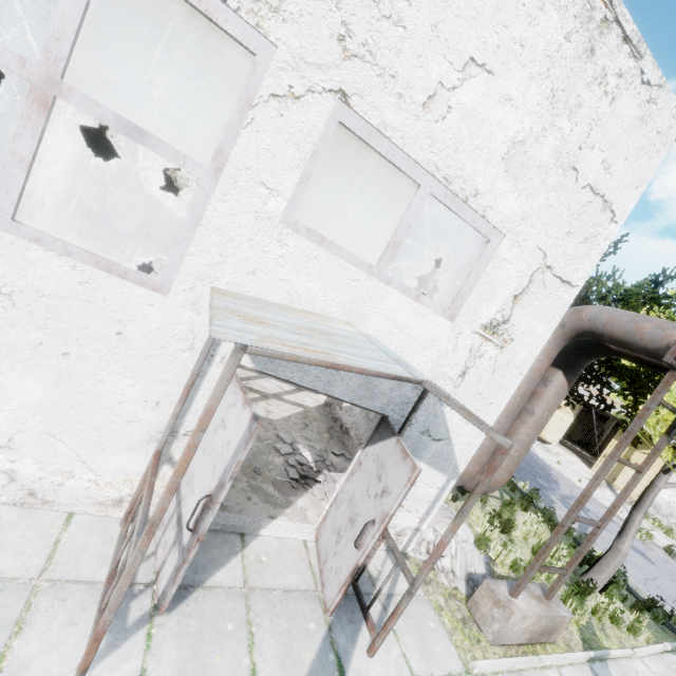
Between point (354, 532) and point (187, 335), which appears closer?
point (187, 335)

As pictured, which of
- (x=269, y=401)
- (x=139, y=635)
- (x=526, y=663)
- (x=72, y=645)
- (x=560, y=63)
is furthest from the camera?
(x=269, y=401)

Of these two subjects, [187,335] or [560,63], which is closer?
[187,335]

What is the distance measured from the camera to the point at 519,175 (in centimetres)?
424

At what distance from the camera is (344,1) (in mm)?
3047

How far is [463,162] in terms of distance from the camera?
393cm

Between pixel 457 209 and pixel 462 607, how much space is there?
607cm

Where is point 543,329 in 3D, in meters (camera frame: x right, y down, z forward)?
(3.22, -0.14, 5.29)

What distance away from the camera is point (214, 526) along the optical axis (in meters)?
4.48

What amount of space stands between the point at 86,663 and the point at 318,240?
163 inches

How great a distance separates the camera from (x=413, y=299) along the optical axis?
4371mm

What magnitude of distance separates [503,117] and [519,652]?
7505mm

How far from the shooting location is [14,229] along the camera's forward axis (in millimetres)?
2846

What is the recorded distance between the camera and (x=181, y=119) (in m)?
17.3

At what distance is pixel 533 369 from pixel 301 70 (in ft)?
19.3

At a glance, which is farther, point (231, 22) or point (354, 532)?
point (354, 532)

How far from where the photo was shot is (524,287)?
16.0ft

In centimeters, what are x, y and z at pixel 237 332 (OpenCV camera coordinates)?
(-68, -4, 229)

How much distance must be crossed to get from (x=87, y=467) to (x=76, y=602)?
1.22 m

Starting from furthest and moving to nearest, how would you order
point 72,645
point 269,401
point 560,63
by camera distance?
point 269,401 → point 560,63 → point 72,645

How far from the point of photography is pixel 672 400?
6.73m

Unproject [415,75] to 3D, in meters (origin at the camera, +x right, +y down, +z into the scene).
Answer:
(0.79, -2.68, 3.45)

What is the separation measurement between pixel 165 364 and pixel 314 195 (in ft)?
55.3
